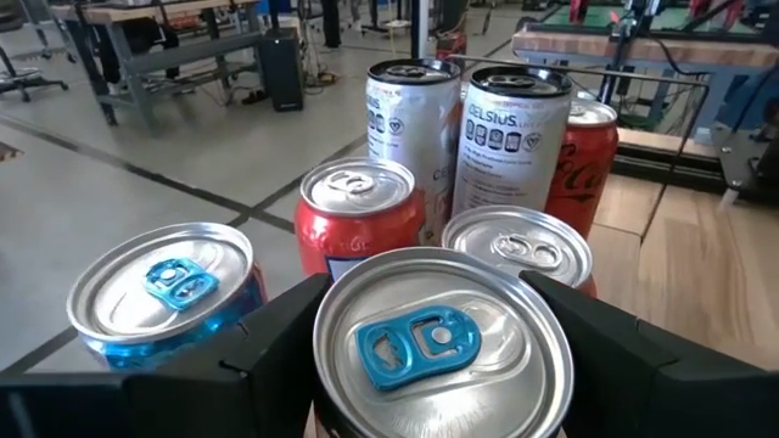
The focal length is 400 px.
What's the sideways correction so the jaws line up with the silver-topped can at (517, 248)?
A. left by 4 cm B. right by 4 cm
B. right by 4 cm
What horizontal-and-vertical displacement aligns the gripper with the blue-tabbed can at (164, 292)?
A. right by 7 cm / down by 0 cm B. left by 7 cm / down by 0 cm
B. left by 7 cm / down by 0 cm
move needed by the fingertips to reach the red can at (359, 213), gripper frame
A. left by 2 cm / up by 0 cm / forward by 7 cm B. right by 2 cm / up by 0 cm / forward by 7 cm
A. left by 2 cm / up by 0 cm / forward by 7 cm
I need the approach-axis distance from the fingertips to the silver-topped can at (517, 248).
A. 12 cm B. 4 cm C. 21 cm D. 7 cm
B. 4 cm
